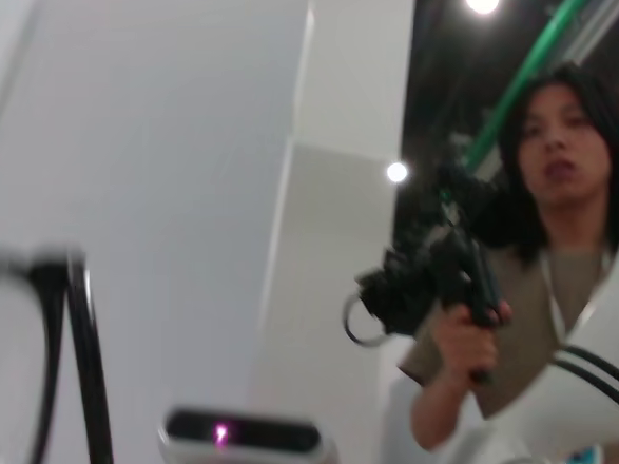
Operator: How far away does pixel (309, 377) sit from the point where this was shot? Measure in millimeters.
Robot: 1726 mm.
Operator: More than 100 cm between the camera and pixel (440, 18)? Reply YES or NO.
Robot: YES.
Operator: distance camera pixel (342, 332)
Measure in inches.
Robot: 70.0 in.
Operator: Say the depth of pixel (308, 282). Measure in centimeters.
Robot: 181.1 cm.
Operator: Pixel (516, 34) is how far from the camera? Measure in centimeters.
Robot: 332.5 cm.
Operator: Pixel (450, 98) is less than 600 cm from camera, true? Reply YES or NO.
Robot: YES.
